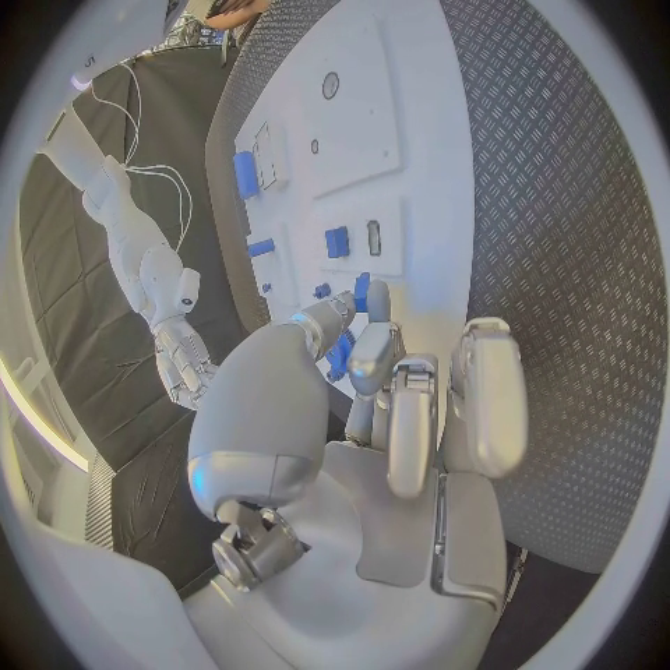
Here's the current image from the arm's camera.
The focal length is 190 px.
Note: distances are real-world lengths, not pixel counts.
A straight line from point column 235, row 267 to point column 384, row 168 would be 542 millimeters long.
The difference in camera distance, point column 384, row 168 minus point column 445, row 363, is -31 millimeters.
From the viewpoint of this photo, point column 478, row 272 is 110 millimeters away.
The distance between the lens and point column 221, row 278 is 1003 millimeters.
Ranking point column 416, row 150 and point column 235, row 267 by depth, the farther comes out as point column 235, row 267.
